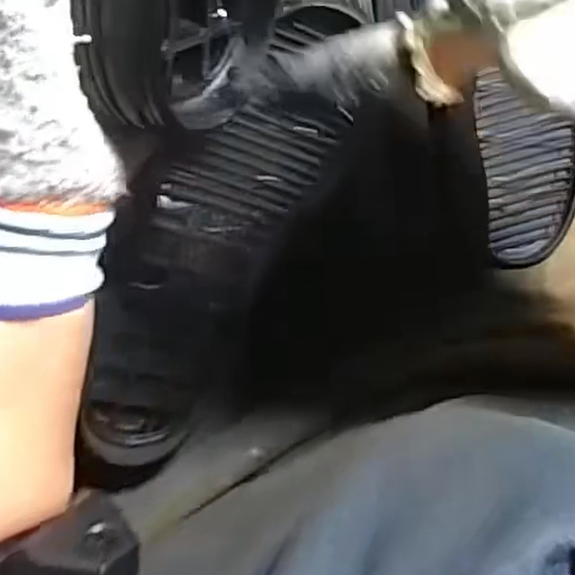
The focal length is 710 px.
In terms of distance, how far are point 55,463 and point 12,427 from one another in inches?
1.02

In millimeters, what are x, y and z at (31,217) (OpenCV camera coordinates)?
(-78, -24, 231)

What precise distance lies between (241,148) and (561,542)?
249 mm

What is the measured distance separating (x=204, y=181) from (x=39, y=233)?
157mm

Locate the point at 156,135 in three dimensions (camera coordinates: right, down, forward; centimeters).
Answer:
(-6.5, -7.9, 35.8)

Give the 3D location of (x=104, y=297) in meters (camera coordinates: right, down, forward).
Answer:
(-0.093, 0.001, 0.390)

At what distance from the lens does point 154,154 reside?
36.3 centimetres

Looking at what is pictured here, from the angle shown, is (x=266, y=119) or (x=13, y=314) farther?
(x=266, y=119)

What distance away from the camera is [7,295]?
0.800ft

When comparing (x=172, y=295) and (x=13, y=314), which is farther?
(x=172, y=295)

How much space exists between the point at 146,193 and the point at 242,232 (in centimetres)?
5.9

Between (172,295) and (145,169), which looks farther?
(172,295)

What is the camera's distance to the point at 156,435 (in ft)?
1.439

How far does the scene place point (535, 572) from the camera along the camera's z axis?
0.647ft

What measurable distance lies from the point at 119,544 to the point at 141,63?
152 mm

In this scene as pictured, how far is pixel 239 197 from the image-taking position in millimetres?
395

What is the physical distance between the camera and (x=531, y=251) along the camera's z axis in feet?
1.511

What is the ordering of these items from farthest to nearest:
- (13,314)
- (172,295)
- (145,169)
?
(172,295) > (145,169) > (13,314)

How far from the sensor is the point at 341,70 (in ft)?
0.703

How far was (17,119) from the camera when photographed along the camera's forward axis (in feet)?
0.648

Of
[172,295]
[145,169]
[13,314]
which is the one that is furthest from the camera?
[172,295]

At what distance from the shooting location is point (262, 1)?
0.790ft

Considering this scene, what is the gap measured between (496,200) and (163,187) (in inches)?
8.60
